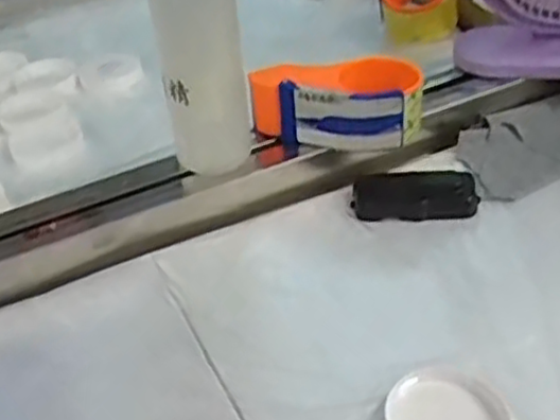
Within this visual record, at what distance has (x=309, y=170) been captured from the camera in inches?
28.60

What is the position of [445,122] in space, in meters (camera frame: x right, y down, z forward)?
(0.173, -0.091, 0.806)

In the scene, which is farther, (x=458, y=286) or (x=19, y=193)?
(x=19, y=193)

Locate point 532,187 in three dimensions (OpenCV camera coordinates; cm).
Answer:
(23.3, -2.1, 71.6)

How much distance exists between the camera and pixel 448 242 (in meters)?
0.66

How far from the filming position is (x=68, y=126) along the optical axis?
2.735 ft

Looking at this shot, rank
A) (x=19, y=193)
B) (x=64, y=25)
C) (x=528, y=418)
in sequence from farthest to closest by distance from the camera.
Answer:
(x=64, y=25)
(x=19, y=193)
(x=528, y=418)

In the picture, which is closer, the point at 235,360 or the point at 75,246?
the point at 235,360

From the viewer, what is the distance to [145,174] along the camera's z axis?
70.4cm

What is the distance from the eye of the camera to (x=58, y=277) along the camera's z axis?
0.65 m

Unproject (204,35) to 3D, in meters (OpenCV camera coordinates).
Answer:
(-0.060, -0.138, 0.607)

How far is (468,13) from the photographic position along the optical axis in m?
0.94

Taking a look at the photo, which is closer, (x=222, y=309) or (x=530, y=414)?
(x=530, y=414)

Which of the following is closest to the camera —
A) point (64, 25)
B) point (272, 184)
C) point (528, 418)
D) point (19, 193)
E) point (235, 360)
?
point (528, 418)

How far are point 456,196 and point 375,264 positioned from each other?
0.11 metres

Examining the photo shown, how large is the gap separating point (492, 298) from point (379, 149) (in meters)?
0.18

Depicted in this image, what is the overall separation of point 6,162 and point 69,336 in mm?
307

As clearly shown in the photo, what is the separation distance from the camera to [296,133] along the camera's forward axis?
2.364 ft

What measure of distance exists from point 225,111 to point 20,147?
0.979 feet

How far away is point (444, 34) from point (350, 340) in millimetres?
486

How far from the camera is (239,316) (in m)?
0.60

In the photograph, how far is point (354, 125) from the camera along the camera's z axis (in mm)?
691

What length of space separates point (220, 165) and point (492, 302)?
0.27m
